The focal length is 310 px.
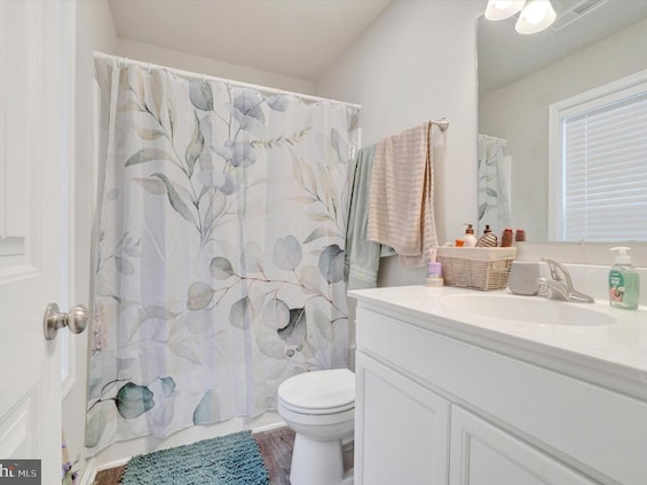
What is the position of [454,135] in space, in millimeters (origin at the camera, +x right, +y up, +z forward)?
(580, 476, 1377)

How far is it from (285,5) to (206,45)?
0.74 metres

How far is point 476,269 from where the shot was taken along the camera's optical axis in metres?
1.14

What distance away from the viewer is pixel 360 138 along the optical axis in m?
2.02

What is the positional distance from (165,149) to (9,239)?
1.27 m

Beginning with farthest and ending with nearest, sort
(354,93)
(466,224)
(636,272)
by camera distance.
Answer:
(354,93)
(466,224)
(636,272)

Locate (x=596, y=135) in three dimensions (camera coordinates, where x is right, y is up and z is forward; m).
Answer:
(0.84, 0.33, 0.95)

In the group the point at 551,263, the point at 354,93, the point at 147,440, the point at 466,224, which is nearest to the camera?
the point at 551,263

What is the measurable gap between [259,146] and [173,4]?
0.95 metres

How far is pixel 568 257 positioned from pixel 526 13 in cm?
90

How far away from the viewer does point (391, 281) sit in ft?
5.72

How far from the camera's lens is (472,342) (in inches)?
27.2

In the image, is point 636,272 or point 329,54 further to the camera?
point 329,54

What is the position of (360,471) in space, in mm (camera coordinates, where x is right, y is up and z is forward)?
(125, -783, 1065)

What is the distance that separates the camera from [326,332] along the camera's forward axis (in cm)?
190

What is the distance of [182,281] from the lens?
5.29 feet

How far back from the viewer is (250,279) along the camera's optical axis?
5.71 ft

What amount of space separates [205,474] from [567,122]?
2008mm

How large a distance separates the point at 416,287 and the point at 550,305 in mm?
436

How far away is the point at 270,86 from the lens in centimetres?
258

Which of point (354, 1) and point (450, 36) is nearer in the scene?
point (450, 36)

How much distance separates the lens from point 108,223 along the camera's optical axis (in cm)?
146

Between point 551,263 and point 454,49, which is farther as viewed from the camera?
point 454,49
